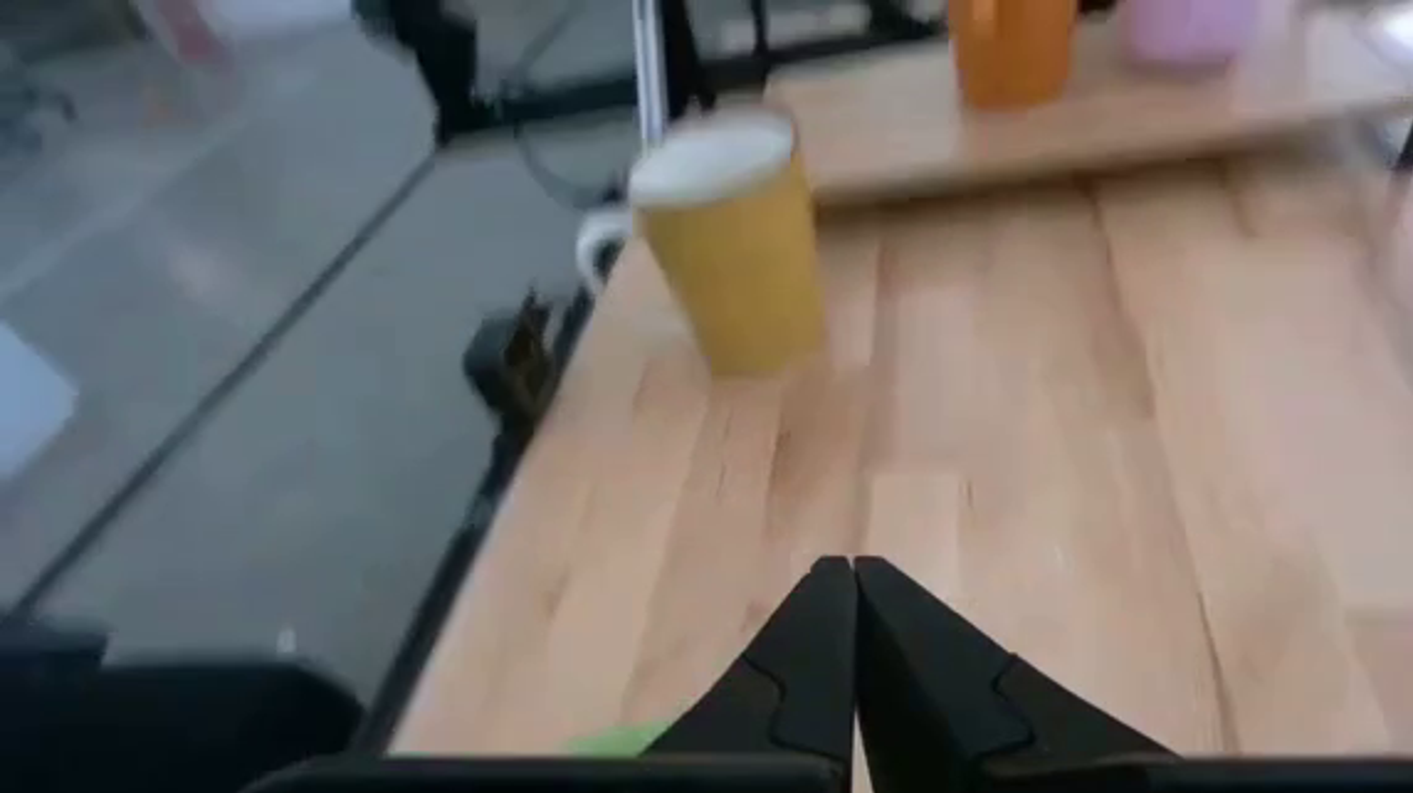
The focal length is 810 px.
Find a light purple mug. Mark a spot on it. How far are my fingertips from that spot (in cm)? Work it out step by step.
Where the fingertips would meet: pixel (860, 589), depth ~ 10.9 cm
Light purple mug: pixel (1194, 45), depth ~ 49.3 cm
Forward = object depth - fingertip depth = 49.3 - 10.9 = 38.4 cm
Right of the fingertips ~ 24.4 cm
Down from the fingertips ~ -27.0 cm
Distance = sqrt(forward**2 + right**2 + down**2) = sqrt(38.4**2 + 24.4**2 + (-27.0)**2) = 52.9 cm
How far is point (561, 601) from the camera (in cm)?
38.0
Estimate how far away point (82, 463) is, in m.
2.064
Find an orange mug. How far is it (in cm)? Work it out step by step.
Position in the image: (991, 65)
Opposite edges: (954, 54), (1068, 54)
Apparent size = 1068 - 954 = 114 px
True size ~ 7.3 cm
Depth = focal length * true size / apparent size = 810 * 7.3 / 114 = 51.9 cm
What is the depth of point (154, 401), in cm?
219.6
